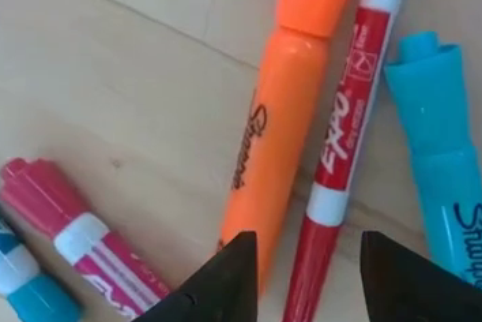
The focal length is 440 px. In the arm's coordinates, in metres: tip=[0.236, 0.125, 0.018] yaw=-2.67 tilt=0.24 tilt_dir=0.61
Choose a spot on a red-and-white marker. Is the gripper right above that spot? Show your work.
Red-and-white marker: at (366, 57)
Going straight down, the gripper lands at: (319, 211)
Error right in the image ≈ 0.009 m
Error up in the image ≈ 0.042 m
Image right, in the arm's axes = (cos(yaw), sin(yaw)) = (cos(-2.67), sin(-2.67)) = (-0.891, -0.454)
Image up, in the arm's axes = (-sin(yaw), cos(yaw)) = (0.454, -0.891)
Move = error right · image right + error up · image up = 0.009 · (-0.891, -0.454) + 0.042 · (0.454, -0.891) = (0.011, -0.042) m
Target = tip + move = (0.236, 0.125) + (0.011, -0.042) = (0.247, 0.083) m
Distance to move = √(0.011² + (-0.042)²) = 0.043 m
Lined up (within 0.02 m)? 0.043 ≥ 0.02, so no
